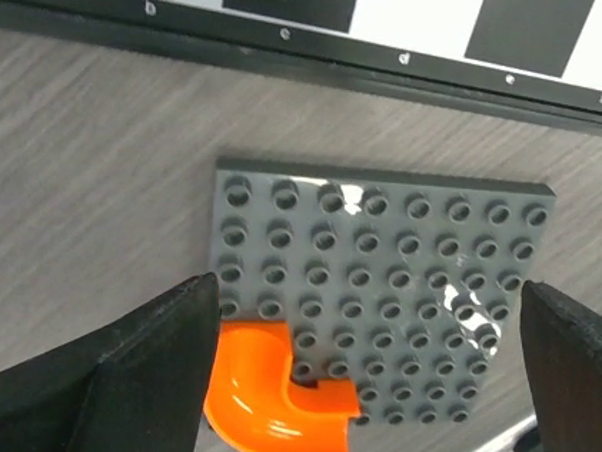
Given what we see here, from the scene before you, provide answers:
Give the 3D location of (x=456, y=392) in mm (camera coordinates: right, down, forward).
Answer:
(73, 78, 283)

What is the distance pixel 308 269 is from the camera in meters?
0.23

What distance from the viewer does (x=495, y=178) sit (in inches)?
9.10

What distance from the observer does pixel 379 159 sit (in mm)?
222

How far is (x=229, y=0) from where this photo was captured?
6.59 inches

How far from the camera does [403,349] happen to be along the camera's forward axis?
26.4 cm

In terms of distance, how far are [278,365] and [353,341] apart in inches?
1.35

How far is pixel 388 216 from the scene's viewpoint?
22.6 centimetres

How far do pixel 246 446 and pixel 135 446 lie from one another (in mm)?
156

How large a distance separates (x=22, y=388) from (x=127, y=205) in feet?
0.46

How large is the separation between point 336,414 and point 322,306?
4.7 centimetres

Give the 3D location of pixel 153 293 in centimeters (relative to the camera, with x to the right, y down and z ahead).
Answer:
(-5.5, 2.6, 24.4)

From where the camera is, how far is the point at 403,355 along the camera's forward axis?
26.6cm

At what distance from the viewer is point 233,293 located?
0.774 feet

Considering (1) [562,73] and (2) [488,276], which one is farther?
(2) [488,276]

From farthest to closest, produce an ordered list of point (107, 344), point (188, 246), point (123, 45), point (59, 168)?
point (188, 246), point (59, 168), point (123, 45), point (107, 344)

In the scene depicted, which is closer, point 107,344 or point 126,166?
point 107,344

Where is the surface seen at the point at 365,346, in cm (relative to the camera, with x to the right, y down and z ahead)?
(2.8, 5.1, 26.0)

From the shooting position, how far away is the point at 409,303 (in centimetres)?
25.0

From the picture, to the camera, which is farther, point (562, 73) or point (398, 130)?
point (398, 130)

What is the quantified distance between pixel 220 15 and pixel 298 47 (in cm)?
2.3

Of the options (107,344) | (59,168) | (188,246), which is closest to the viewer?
(107,344)

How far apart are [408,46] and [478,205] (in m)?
0.07
